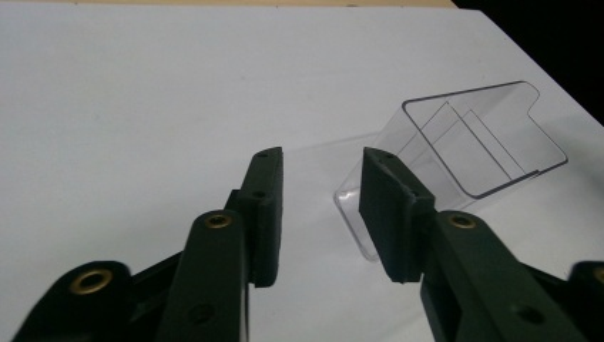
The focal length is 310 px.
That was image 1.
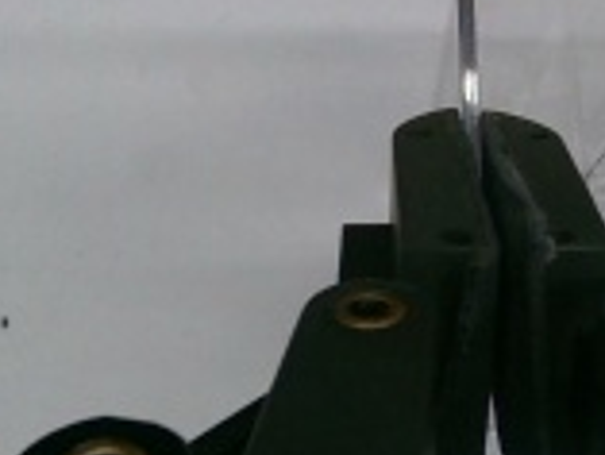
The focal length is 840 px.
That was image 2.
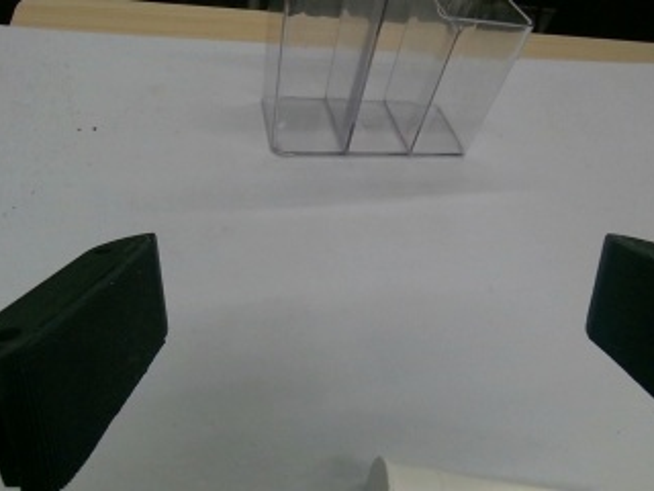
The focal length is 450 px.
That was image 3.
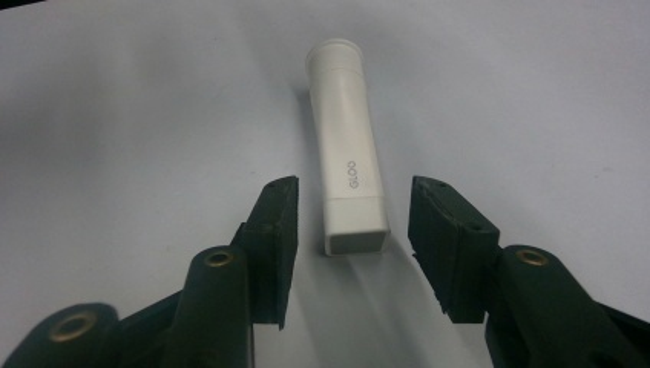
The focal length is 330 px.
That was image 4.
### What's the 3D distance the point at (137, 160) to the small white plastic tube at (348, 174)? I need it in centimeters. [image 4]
Roughly 10 centimeters.

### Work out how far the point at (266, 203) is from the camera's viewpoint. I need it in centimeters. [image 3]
I'd say 23 centimeters.

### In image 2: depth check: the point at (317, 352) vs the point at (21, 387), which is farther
It would be the point at (21, 387).

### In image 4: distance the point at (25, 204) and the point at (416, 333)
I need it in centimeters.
About 16 centimeters, straight-line.

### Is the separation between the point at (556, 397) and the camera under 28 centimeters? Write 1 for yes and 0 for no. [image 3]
1

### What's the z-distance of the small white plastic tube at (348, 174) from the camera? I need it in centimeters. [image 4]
I'd say 11 centimeters.

